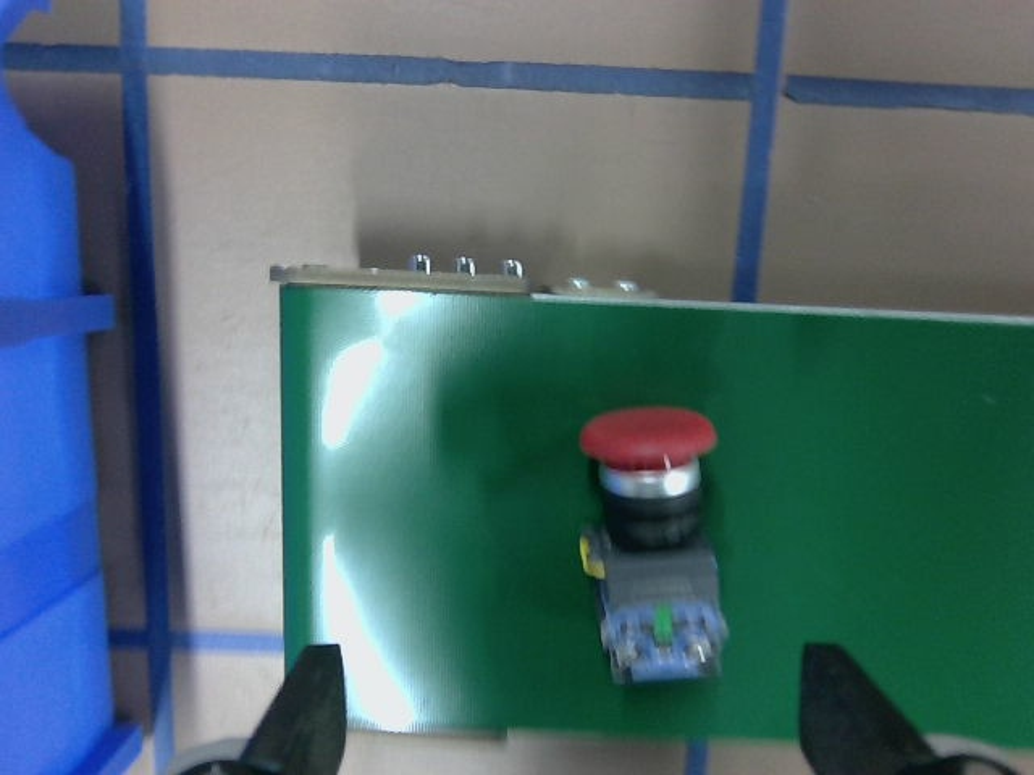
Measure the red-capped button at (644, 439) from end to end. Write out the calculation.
Physical size ≈ 4.3 cm
Endpoints: (580, 439), (716, 439)
Apparent size = 716 - 580 = 136 px
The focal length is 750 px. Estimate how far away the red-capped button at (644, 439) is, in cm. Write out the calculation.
Distance from the camera = focal length * physical size / apparent size = 750 * 4.3 / 136 = 23.7 cm
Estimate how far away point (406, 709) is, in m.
0.257
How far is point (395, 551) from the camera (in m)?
0.248
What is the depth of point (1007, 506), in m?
0.245
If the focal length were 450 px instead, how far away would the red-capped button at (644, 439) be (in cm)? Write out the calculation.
Distance from the camera = focal length * physical size / apparent size = 450 * 4.3 / 136 = 14.2 cm
